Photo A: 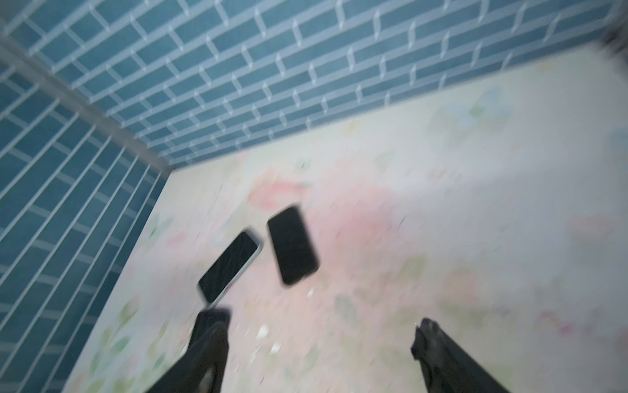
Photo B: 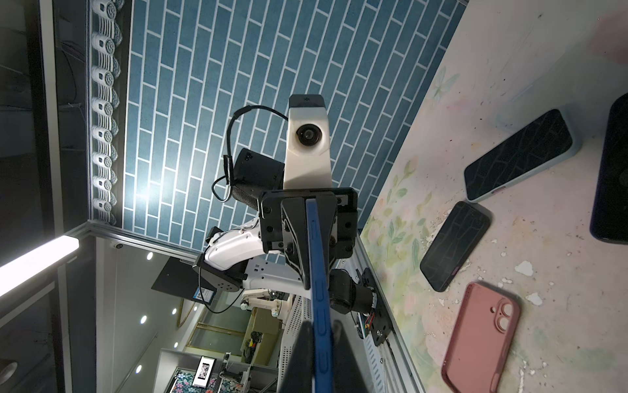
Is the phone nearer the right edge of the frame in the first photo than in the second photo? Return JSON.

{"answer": "no"}

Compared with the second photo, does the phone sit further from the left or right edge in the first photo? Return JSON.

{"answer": "right"}

